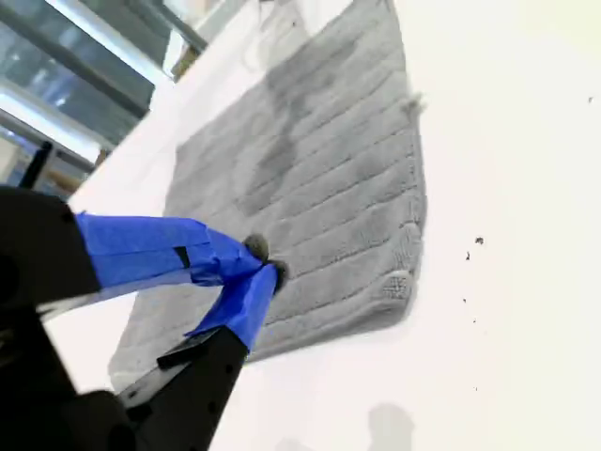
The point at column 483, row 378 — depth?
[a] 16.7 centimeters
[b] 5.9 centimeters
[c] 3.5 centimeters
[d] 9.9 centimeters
[a]
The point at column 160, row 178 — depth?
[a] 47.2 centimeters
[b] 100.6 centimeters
[a]
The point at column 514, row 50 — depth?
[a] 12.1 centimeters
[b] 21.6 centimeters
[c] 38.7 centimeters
[b]
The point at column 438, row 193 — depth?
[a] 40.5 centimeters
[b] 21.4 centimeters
[b]
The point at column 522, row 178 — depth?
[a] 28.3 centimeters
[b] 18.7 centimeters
[b]
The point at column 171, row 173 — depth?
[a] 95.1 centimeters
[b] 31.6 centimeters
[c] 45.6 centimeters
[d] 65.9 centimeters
[c]
